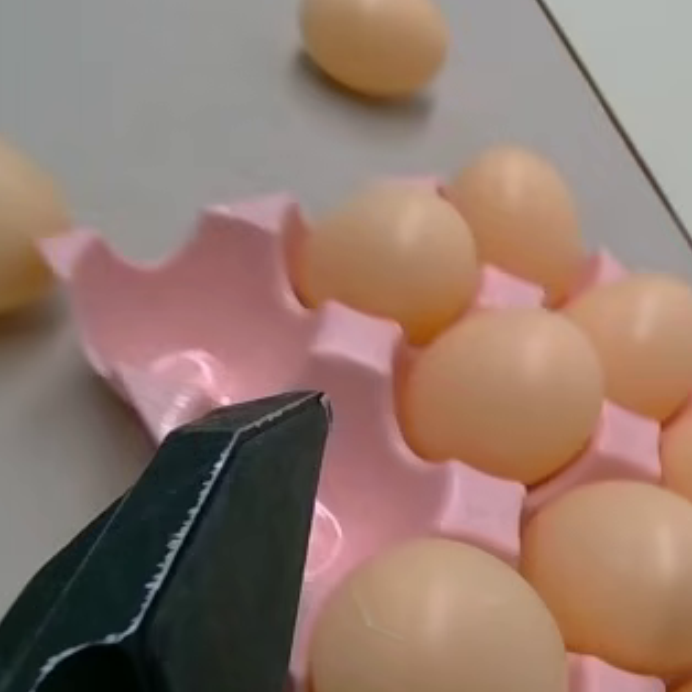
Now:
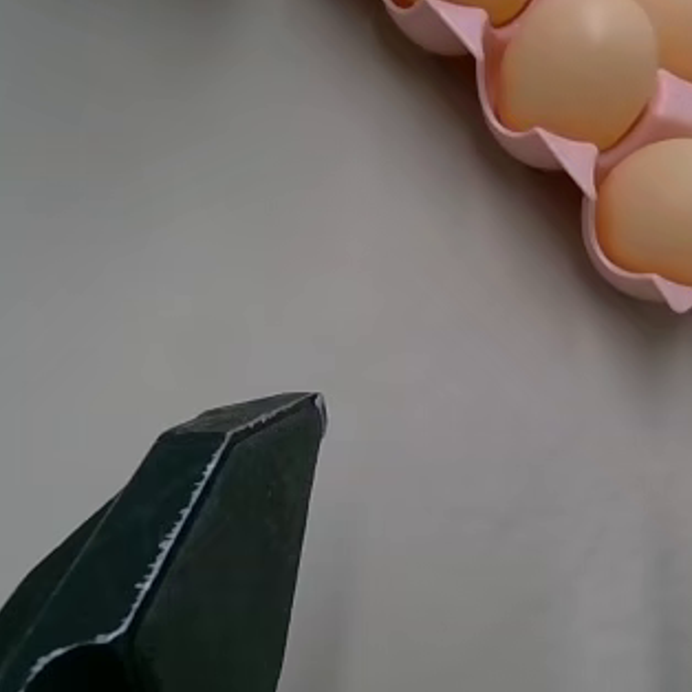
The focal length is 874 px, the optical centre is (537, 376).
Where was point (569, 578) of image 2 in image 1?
out of view
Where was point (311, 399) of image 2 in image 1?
on the gripper
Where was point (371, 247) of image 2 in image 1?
out of view
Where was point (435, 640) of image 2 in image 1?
out of view
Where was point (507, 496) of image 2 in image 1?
out of view
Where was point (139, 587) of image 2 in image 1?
on the gripper
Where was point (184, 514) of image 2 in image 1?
on the gripper
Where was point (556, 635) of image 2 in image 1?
out of view
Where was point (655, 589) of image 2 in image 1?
out of view
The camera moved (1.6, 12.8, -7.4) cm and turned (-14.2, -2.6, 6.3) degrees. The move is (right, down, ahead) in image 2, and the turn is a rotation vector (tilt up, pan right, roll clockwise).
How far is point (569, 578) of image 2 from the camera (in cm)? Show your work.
Match in image 1: out of view, so can't triangulate
Depth by eye ~ 19.0 cm
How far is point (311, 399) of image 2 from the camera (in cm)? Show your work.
Match in image 1: it moves with the camera, so can't triangulate
Depth by eye ~ 10.1 cm
